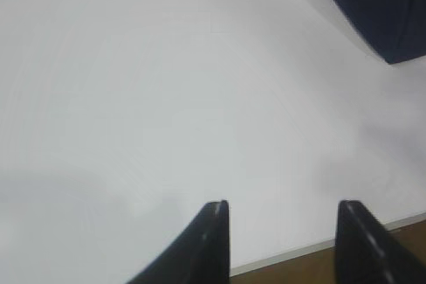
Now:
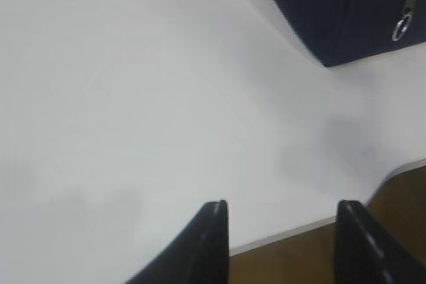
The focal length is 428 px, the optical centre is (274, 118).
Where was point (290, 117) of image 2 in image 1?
[351, 116]
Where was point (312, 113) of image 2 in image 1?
[374, 111]
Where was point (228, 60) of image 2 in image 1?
[287, 60]
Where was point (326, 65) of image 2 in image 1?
[389, 62]
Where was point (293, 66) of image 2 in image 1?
[354, 64]
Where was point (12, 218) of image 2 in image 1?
[83, 213]
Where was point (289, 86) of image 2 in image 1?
[350, 85]
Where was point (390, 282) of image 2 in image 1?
on the gripper
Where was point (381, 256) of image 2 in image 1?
on the gripper
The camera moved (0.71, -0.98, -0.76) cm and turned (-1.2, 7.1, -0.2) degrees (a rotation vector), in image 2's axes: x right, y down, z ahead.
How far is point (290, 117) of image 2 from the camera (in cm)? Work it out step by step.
Same point in image 1: (351, 116)
Lens distortion: small
Corrected for the turn = (351, 116) rotated by (1.2, -7.1, 0.2) degrees = (297, 107)
Shift in y = 107 - 117 = -10 px
Pixels from centre = 107 - 118 = -11 px
Depth = (focal length * move down - pixels from centre * move ahead) / shift = (428 * (-0.98) - (-11) * (-0.76)) / (-10) = (-419.44 - 8.36) / (-10) = -427.8 / (-10) = 42.8 cm
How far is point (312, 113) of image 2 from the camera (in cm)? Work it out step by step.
Same point in image 1: (374, 111)
Lens distortion: small
Corrected for the turn = (374, 111) rotated by (1.2, -7.1, 0.2) degrees = (319, 103)
Shift in y = 103 - 113 = -10 px
Pixels from centre = 103 - 118 = -15 px
Depth = (focal length * move down - pixels from centre * move ahead) / shift = (428 * (-0.98) - (-15) * (-0.76)) / (-10) = (-419.44 - 11.4) / (-10) = -430.84 / (-10) = 43.1 cm
